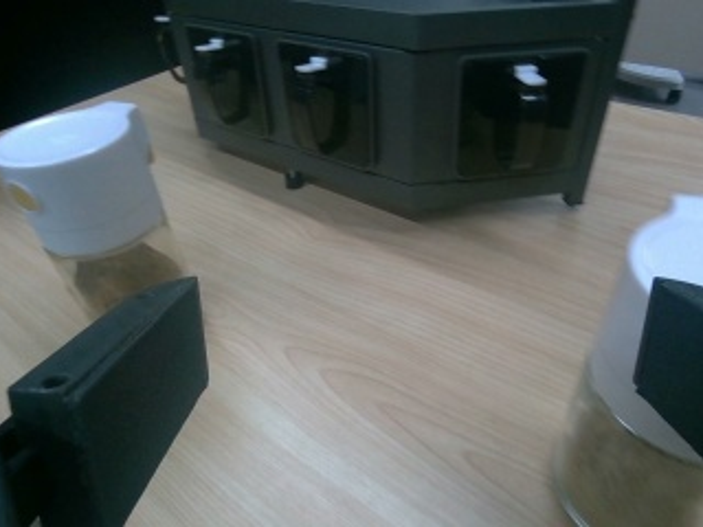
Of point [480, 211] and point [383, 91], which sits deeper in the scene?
Point [480, 211].
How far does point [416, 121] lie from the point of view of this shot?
It's about 33.2 cm away.
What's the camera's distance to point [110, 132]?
That's 24.4 cm.
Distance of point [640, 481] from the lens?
15.4 cm.
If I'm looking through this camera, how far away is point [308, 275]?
Estimated at 35.9 cm.
